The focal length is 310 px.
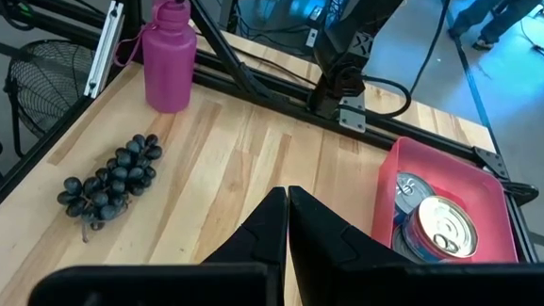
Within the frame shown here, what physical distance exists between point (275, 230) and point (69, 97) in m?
1.12

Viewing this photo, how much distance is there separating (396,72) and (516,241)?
2.22 meters

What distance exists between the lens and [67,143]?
414mm

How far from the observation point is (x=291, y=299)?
37.6 centimetres

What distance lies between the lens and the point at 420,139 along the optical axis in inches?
24.09

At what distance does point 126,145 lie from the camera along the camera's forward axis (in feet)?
1.32

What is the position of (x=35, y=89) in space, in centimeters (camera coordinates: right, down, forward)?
(-78.0, -20.8, 97.6)

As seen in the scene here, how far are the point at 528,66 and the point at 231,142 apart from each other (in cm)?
400.0

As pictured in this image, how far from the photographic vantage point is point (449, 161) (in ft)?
1.72

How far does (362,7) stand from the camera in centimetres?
43.2

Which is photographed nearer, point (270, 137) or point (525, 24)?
point (270, 137)

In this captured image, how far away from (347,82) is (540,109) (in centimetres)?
317.2

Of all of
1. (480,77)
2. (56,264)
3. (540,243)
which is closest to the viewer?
(56,264)

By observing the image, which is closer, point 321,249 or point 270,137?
point 321,249

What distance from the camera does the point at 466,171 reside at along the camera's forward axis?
0.53 metres

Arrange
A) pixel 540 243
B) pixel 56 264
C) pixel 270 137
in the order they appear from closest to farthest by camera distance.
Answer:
pixel 56 264, pixel 270 137, pixel 540 243

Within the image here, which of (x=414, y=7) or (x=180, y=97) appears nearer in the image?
(x=180, y=97)

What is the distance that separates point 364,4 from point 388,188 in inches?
10.54

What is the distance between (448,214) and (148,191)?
0.41 metres

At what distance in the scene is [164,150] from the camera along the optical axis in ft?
1.48

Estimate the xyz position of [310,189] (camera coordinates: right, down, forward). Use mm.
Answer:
(60, 57, 483)

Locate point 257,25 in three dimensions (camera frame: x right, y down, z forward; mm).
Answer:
(-101, -898, 2153)

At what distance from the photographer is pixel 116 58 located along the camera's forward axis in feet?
1.69
